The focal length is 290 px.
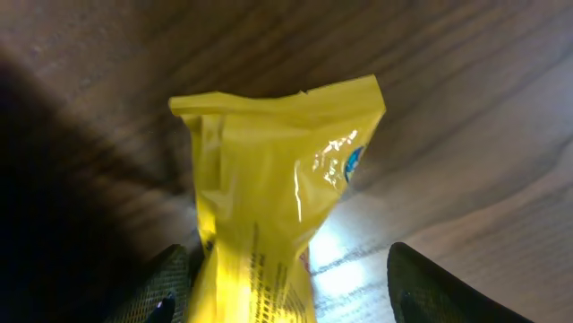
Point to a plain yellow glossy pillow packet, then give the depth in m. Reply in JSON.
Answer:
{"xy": [269, 206], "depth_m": 0.083}

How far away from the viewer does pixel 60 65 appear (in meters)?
0.10

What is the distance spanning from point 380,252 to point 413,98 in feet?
0.21

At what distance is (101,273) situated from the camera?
0.12 m

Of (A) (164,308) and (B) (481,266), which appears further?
(B) (481,266)

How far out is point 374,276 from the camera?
0.13 m

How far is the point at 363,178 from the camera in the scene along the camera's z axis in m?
0.11

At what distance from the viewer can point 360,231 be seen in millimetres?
119

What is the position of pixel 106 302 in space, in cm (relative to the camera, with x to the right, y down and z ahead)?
(-3.7, 3.0, 6.1)

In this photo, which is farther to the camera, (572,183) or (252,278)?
(572,183)

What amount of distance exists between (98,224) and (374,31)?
12.5cm

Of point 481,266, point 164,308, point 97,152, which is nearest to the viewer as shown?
point 164,308

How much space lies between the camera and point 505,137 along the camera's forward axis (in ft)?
0.36

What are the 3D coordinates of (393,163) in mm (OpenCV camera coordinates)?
(42, 1, 110)

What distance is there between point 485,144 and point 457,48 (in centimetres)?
3.8

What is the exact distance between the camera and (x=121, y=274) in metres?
0.12

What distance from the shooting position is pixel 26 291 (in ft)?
0.40
